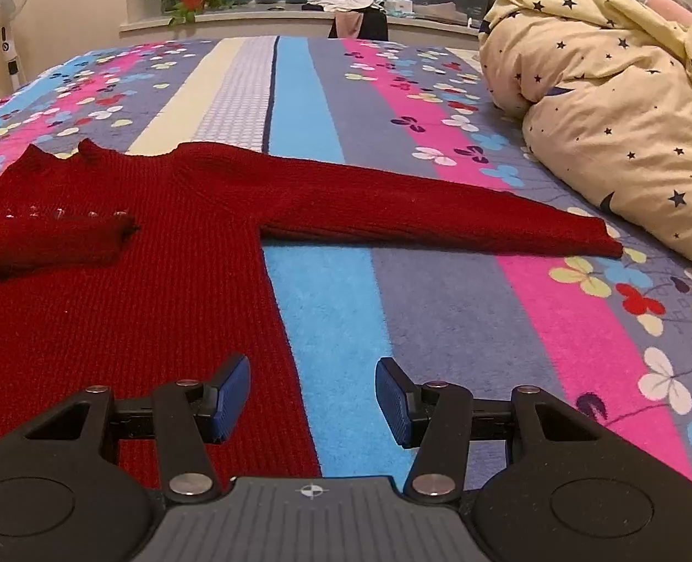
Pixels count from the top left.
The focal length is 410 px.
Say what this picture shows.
A robot gripper is held over a bed on which a red long-sleeved sweater is laid out.
From where this photo was taken, how far away is the dark red knit sweater at (108, 285)?
28 centimeters
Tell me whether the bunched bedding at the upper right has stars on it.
Yes, it has dark stars.
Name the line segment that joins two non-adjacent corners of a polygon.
A diagonal.
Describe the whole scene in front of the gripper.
A dark red ribbed sweater lies on a bed covered with a colorful striped and floral bedspread, with one sleeve stretched out to the right and the other folded across its front. Bunched cream bedding with dark stars sits at the upper right, and a windowsill with various items is in the background. The black gripper's two open fingers are at the bottom of the view.
